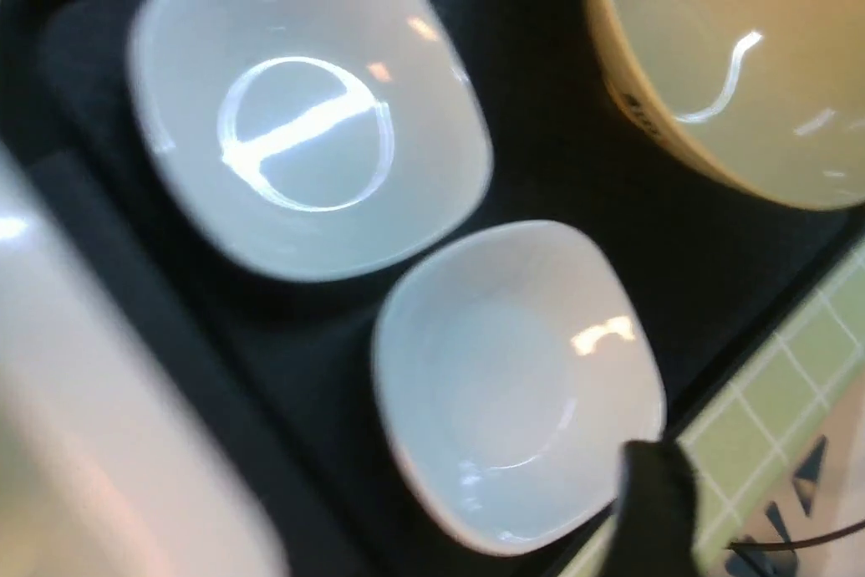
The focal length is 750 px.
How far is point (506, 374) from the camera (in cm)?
32.8
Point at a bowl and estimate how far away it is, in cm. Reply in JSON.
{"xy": [518, 381], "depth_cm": 33.0}
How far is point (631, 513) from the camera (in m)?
0.094
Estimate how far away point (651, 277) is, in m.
0.388
